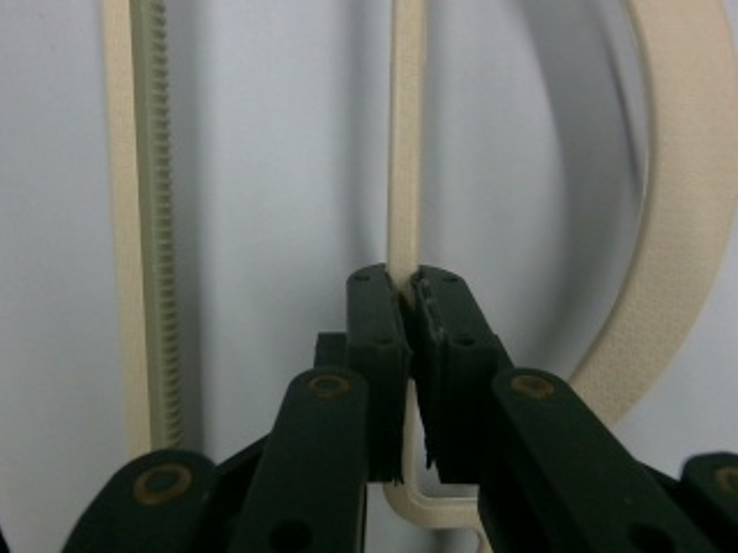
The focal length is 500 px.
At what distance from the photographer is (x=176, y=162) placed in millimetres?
113

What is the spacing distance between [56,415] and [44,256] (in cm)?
3.8

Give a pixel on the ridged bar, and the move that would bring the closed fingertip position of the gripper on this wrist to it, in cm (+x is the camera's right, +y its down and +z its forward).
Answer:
[148,229], offset (-4.8, -1.5, -2.0)

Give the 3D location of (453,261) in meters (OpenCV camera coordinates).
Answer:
(0.020, -0.004, 0.119)

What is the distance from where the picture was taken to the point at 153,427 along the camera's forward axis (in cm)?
9.8

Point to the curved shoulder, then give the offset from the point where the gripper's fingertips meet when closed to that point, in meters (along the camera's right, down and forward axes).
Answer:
(688,208), offset (0.048, -0.018, -0.026)

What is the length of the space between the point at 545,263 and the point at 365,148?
50 mm

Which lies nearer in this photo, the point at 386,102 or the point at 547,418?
the point at 547,418

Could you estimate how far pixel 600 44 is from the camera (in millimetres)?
116

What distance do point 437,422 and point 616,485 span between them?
0.03 meters

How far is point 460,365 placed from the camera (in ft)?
0.23

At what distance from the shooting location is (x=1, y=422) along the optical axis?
117 millimetres

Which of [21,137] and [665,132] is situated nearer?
[665,132]

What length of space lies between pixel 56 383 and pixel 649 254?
0.424 ft

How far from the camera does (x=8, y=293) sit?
0.373 feet

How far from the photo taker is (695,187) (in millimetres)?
86

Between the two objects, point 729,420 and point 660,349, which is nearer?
point 660,349

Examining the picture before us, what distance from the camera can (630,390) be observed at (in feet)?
0.30

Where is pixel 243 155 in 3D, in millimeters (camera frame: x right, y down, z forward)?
(-29, -28, 114)
